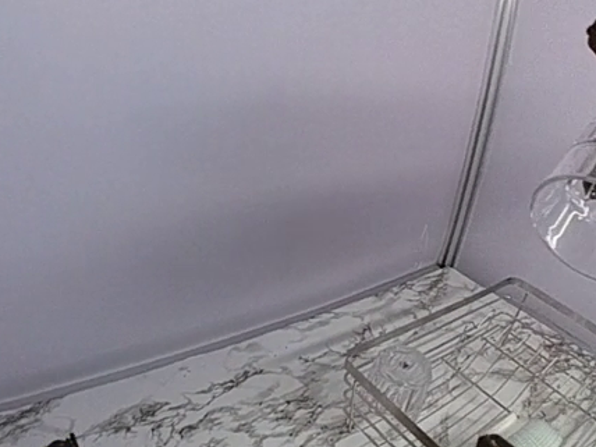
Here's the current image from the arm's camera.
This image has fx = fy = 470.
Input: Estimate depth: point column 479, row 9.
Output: 77 cm
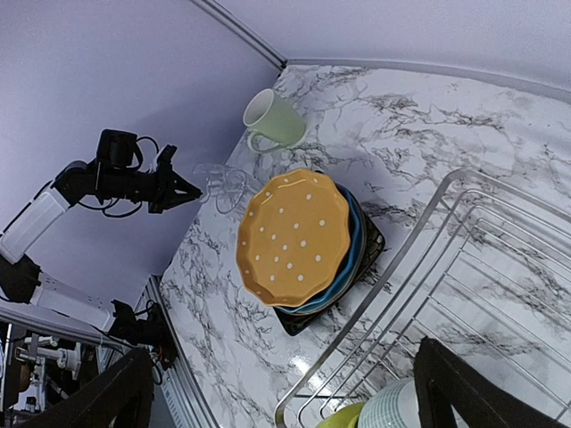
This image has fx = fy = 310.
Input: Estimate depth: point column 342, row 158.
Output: 49 cm
